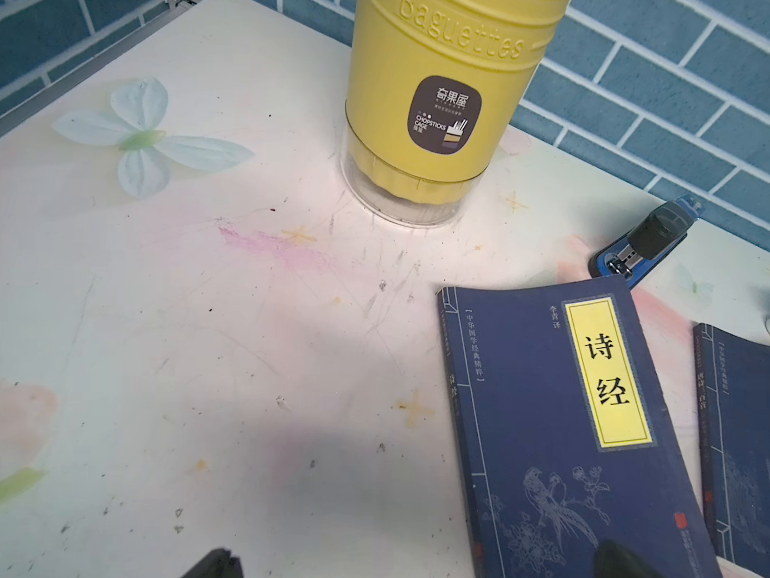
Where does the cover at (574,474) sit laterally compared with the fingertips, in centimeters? 9.1 to the right
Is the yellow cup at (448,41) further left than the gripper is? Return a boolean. False
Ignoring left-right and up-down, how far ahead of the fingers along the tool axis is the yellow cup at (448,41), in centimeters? 16.1
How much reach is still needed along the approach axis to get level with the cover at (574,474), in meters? 0.096
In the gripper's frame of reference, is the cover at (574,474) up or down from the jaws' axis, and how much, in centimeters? 7.4 down
